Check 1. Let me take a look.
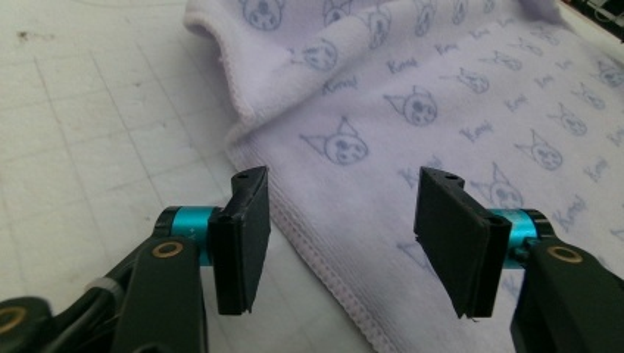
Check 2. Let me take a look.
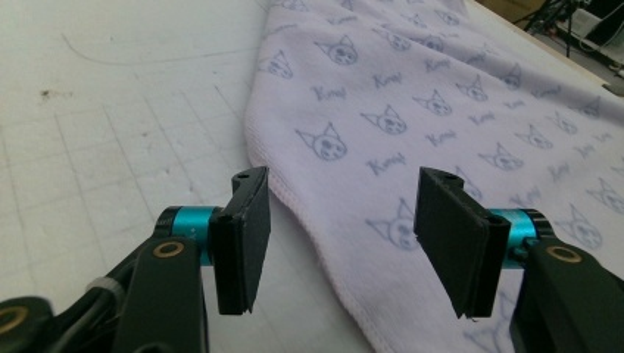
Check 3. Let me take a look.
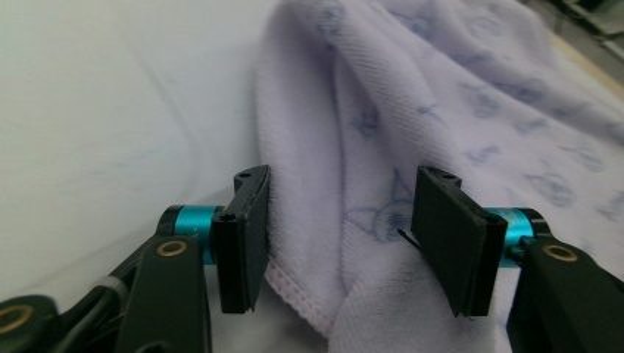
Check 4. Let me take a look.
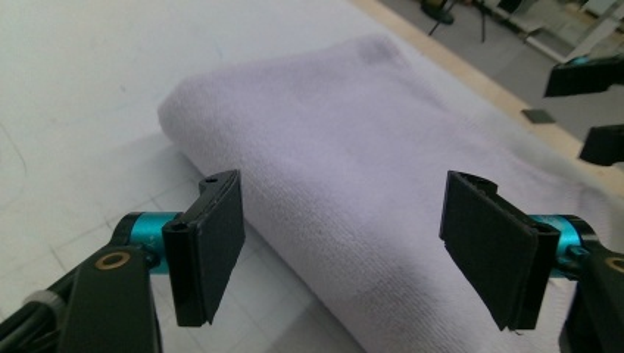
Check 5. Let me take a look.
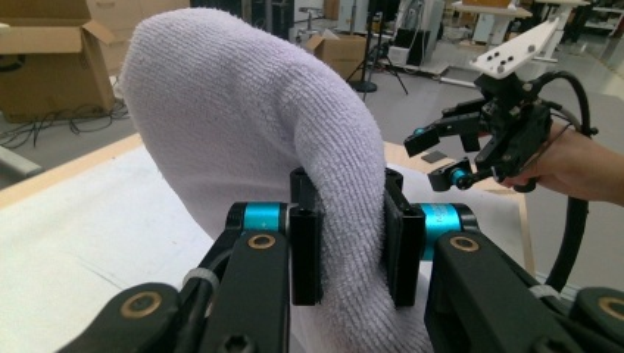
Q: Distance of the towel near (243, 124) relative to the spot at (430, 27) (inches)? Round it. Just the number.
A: 142
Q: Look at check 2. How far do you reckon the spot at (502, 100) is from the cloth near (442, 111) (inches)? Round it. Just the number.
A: 3
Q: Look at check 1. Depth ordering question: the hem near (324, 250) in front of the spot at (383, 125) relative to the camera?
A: Yes.
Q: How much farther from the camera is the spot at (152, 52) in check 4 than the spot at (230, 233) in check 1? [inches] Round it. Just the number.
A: 5
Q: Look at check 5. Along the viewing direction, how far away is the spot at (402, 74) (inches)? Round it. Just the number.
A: 125
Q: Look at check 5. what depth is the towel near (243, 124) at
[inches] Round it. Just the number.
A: 4
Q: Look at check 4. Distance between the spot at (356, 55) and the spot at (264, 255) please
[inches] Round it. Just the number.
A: 6
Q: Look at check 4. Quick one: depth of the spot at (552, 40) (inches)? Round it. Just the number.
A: 111
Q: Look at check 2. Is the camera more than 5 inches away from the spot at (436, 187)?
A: No.
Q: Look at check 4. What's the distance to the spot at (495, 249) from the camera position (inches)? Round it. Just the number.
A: 3
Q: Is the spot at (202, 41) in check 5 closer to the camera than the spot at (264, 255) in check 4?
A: Yes.
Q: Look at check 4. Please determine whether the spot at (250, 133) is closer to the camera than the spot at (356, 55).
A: Yes.
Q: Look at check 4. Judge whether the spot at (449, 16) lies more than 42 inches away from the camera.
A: Yes.
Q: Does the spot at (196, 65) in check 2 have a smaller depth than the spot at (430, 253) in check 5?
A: No.
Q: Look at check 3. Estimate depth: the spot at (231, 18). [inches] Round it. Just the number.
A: 6
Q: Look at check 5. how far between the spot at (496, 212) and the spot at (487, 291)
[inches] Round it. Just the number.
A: 15
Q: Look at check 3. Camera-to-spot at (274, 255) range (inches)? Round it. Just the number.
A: 3
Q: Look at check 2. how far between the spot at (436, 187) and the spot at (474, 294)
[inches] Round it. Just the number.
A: 1
